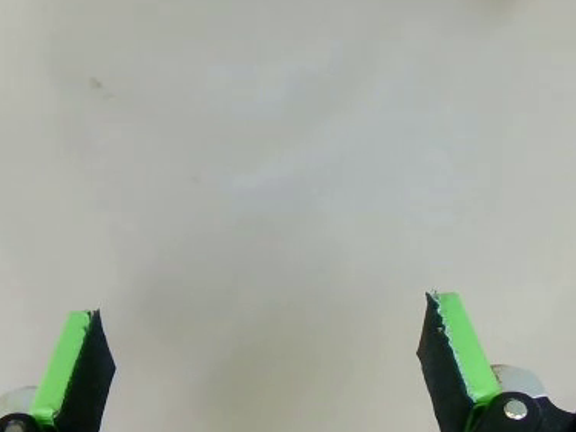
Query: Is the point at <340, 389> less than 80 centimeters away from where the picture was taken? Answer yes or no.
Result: yes
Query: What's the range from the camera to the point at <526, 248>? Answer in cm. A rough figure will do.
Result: 36 centimeters
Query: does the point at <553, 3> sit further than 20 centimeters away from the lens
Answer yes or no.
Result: yes
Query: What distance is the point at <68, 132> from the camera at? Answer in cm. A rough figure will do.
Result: 35 centimeters
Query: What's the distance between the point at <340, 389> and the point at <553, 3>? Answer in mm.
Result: 314 millimeters
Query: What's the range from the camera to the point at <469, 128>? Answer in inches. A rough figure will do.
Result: 14 inches
